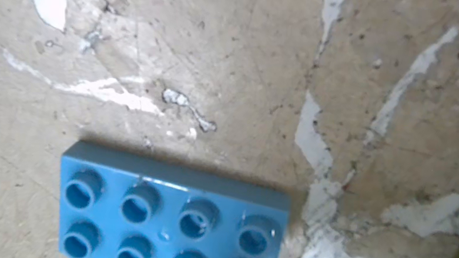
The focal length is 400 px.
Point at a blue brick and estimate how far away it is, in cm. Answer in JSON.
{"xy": [175, 224], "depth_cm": 10.9}
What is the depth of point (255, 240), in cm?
10.7
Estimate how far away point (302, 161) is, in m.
0.109
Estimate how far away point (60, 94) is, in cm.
11.3
